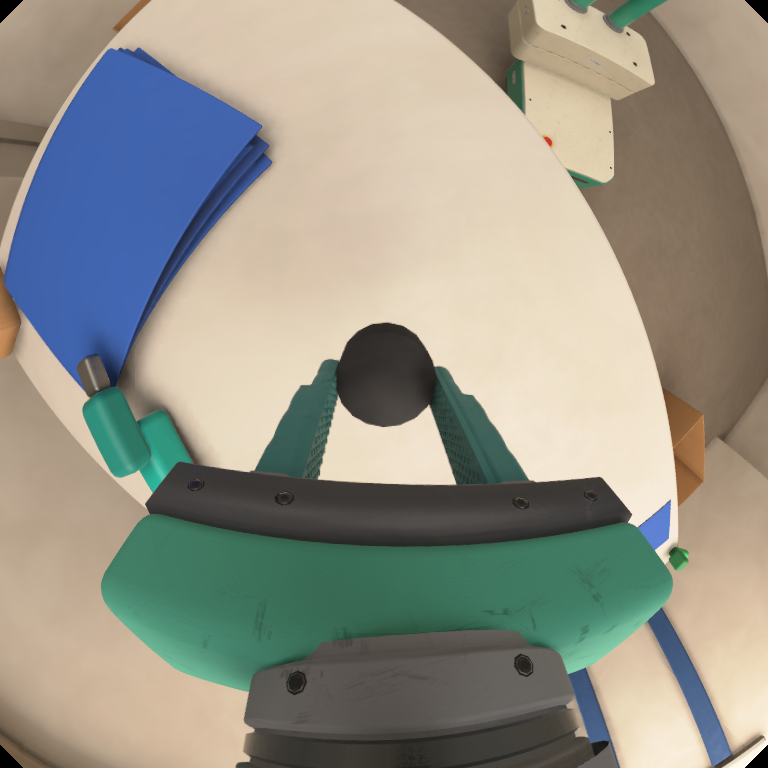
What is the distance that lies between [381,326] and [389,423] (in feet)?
0.196

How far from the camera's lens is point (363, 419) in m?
0.194

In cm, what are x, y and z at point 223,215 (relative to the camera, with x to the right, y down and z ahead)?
(-18.4, -19.3, 29.6)

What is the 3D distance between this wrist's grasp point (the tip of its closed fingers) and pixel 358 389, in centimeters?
3.0

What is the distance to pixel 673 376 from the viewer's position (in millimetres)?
1237

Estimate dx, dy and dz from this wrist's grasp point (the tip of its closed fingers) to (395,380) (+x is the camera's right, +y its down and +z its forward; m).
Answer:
(0.006, 0.001, -0.027)

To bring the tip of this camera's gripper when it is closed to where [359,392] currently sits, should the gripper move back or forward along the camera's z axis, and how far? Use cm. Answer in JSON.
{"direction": "back", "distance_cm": 2.5}

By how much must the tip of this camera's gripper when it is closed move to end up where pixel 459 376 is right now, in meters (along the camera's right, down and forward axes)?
(0.093, -0.006, 0.176)

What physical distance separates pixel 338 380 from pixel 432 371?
55 mm

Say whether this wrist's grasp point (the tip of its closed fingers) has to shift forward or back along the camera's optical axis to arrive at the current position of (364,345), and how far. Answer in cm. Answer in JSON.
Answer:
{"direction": "back", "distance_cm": 3.2}

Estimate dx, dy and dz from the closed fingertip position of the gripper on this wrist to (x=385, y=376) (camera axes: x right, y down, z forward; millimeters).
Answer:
(1, -1, -28)

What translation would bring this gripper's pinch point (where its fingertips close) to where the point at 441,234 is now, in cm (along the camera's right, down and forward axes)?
(6.3, -16.1, 10.9)

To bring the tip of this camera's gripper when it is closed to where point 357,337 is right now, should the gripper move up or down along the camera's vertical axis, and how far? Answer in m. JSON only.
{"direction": "up", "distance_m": 0.025}

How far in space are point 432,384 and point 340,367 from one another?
5.5cm

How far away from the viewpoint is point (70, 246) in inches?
9.93

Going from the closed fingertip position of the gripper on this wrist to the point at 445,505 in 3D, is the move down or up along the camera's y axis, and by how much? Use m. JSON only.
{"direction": "down", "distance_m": 0.032}

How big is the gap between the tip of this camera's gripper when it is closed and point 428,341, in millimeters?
172

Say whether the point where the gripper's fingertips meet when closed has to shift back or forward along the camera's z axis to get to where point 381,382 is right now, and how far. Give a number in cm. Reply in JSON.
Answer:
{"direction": "back", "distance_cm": 2.7}

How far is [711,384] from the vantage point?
1.274 m

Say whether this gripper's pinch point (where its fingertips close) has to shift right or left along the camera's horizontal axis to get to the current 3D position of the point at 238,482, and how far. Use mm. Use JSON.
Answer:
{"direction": "left", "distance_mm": 37}
